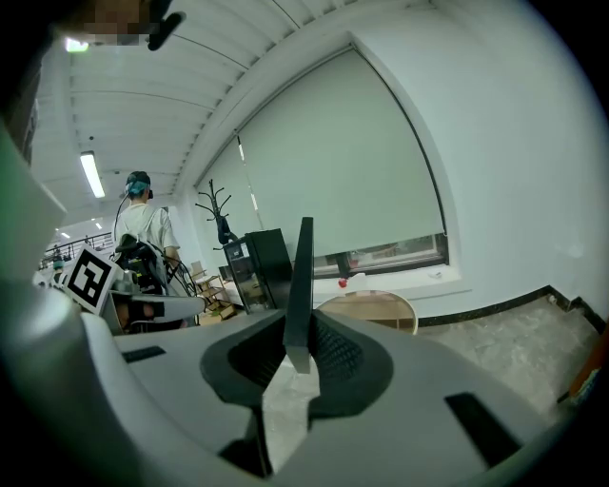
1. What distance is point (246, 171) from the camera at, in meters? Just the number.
1.7
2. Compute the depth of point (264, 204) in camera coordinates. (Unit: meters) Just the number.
1.6
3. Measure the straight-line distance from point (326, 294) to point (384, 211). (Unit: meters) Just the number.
0.8
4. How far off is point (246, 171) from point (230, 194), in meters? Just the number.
0.5
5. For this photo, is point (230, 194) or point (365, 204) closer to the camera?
point (365, 204)
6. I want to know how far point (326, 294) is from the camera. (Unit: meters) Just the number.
1.2
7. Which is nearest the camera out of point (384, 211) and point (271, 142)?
point (384, 211)
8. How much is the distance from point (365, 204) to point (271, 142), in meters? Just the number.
1.2
